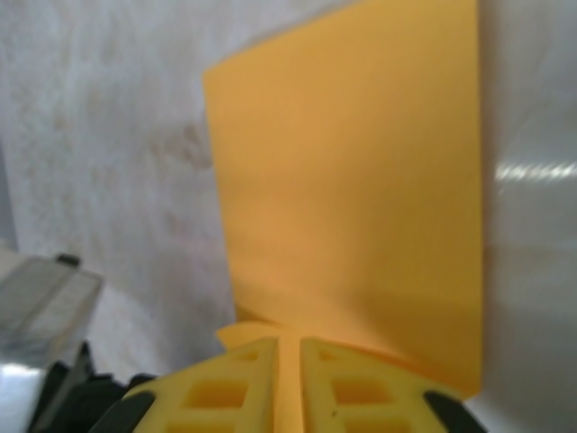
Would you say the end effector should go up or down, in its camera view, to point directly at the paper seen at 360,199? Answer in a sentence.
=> To face the paper seen at 360,199 head-on, the arm should shift in its camera frame up.
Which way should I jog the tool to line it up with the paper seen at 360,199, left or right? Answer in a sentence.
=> The paper seen at 360,199 is positioned to the gripper's right.
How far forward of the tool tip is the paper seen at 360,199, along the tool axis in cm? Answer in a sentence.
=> Along the gripper's pointing direction, the paper seen at 360,199 lies ahead of the fingertips by 2.5 centimeters.
